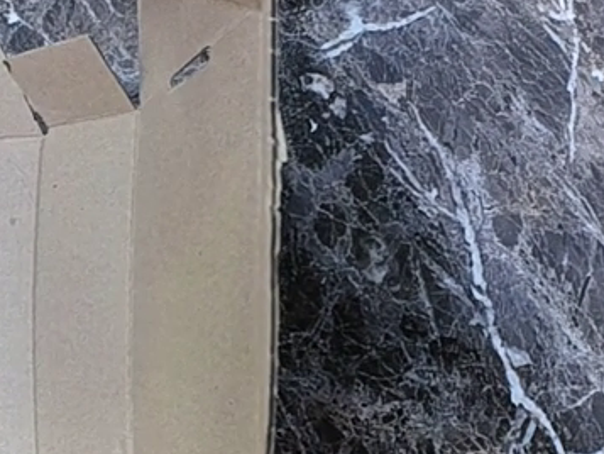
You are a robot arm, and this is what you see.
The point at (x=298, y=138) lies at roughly ten inches from the camera.
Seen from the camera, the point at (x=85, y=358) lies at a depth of nine inches.
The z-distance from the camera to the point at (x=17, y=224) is nine inches.
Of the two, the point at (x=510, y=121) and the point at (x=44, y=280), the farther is the point at (x=510, y=121).
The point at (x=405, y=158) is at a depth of ten inches.
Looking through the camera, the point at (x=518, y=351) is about ten inches away.
